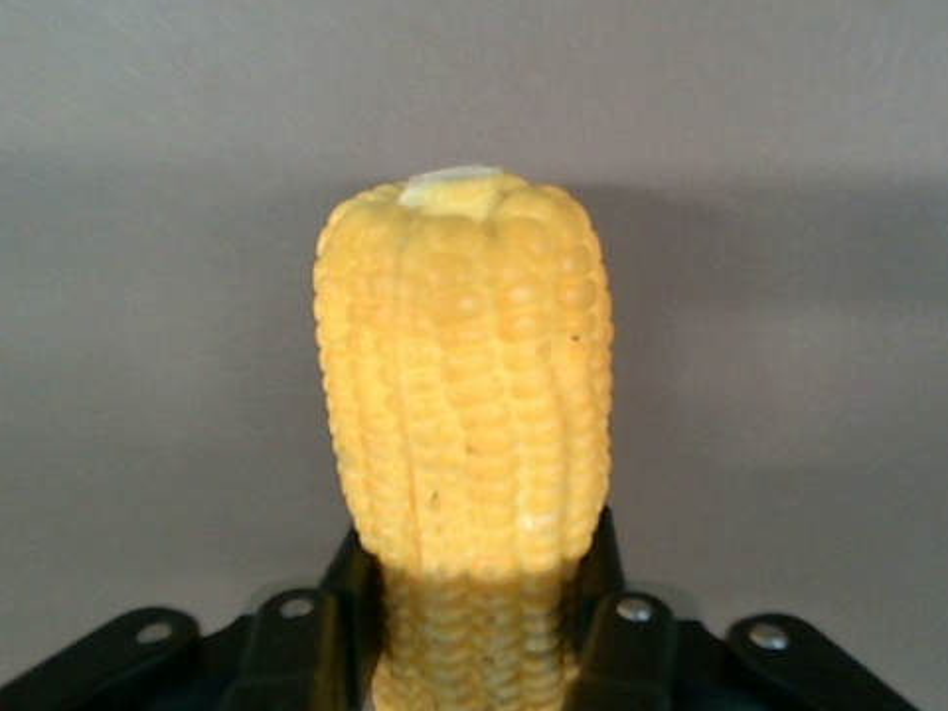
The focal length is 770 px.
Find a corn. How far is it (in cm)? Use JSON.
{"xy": [463, 297], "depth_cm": 11.0}
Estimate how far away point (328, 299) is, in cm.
11.7
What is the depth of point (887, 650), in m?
0.201
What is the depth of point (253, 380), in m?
0.190
